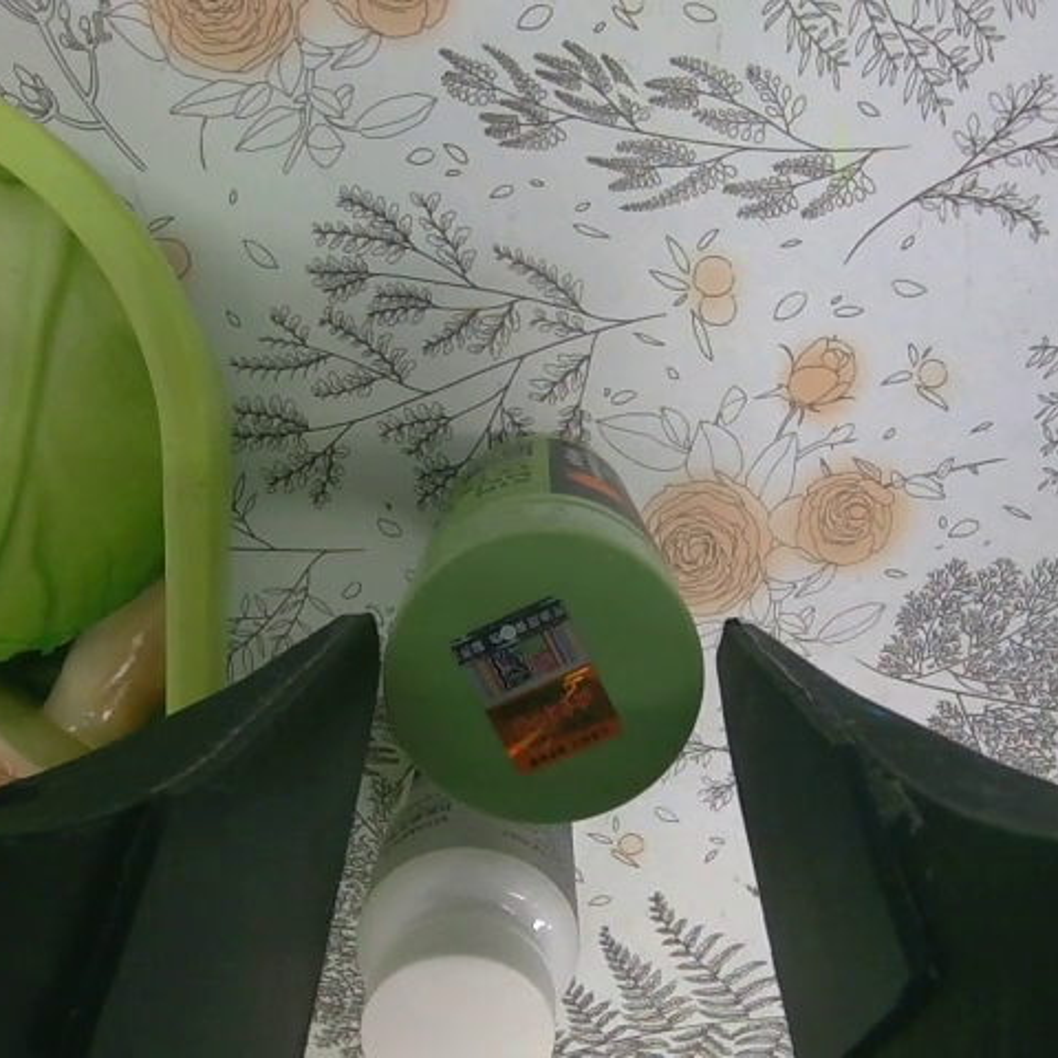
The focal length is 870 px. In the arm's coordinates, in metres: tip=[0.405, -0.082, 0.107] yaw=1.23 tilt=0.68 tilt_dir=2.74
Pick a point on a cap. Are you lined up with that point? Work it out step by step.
Cap: pixel (463, 990)
Going straight down, the gripper lands at: (547, 641)
Error right in the image ≈ -0.016 m
Error up in the image ≈ -0.072 m
Image right, in the arm's axes = (cos(yaw), sin(yaw)) = (cos(1.23), sin(1.23)) = (0.334, 0.942)
Image up, in the arm's axes = (-sin(yaw), cos(yaw)) = (-0.942, 0.334)
Move = error right × image right + error up × image up = -0.016 × (0.334, 0.942) + (-0.072) × (-0.942, 0.334) = (0.062, -0.039) m
New position = tip + move = (0.405, -0.082) + (0.062, -0.039) = (0.467, -0.121) m
Length of the move = √(0.062² + (-0.039)²) = 0.073 m
Lined up (within 0.02 m)? 0.073 ≥ 0.02, so no
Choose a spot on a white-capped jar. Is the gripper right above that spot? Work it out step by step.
White-capped jar: pixel (468, 926)
Going straight down, the gripper lands at: (547, 641)
Error right in the image ≈ -0.015 m
Error up in the image ≈ -0.062 m
Image right, in the arm's axes = (cos(yaw), sin(yaw)) = (cos(1.23), sin(1.23)) = (0.334, 0.942)
Image up, in the arm's axes = (-sin(yaw), cos(yaw)) = (-0.942, 0.334)
Move = error right × image right + error up × image up = -0.015 × (0.334, 0.942) + (-0.062) × (-0.942, 0.334) = (0.053, -0.035) m
New position = tip + move = (0.405, -0.082) + (0.053, -0.035) = (0.458, -0.117) m
Length of the move = √(0.053² + (-0.035)²) = 0.064 m
Lined up (within 0.02 m)? 0.064 ≥ 0.02, so no
